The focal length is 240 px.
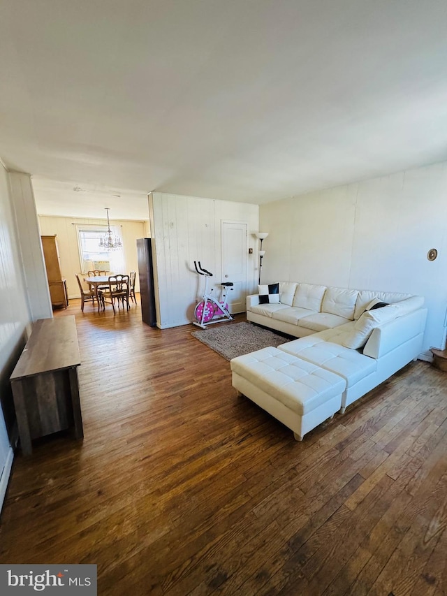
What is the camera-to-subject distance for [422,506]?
1443mm

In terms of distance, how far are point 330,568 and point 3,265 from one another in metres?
3.36

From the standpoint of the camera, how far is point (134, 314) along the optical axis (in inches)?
237

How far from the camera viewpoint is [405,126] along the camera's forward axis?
6.95 feet

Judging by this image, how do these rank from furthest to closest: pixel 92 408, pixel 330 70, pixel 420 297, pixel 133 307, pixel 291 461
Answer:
pixel 133 307 → pixel 420 297 → pixel 92 408 → pixel 291 461 → pixel 330 70

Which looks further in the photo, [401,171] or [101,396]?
[401,171]

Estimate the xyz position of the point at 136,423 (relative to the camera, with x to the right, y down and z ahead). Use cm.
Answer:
(-78, 113, 215)

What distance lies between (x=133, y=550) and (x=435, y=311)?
13.1ft

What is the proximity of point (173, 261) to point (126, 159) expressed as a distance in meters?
2.14

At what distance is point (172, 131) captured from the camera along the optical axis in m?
2.15

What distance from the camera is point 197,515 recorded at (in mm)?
1396

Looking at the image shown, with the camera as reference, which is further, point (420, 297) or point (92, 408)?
point (420, 297)

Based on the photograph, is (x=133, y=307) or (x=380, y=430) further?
(x=133, y=307)

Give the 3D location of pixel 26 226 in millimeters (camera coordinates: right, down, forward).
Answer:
(-2735, -1001, 3314)

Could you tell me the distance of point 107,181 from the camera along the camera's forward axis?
11.9 feet

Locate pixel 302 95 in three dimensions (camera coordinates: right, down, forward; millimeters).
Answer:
(552, -1424, 1675)

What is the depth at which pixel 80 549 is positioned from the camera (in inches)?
48.4

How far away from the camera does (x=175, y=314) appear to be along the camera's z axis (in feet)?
16.1

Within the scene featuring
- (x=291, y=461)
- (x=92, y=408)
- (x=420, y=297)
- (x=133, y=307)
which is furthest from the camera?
(x=133, y=307)

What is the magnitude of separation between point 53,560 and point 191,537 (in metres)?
0.68

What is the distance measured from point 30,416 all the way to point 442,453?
319cm

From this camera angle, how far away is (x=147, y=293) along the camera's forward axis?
4.85 m

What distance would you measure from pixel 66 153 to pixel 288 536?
378 cm
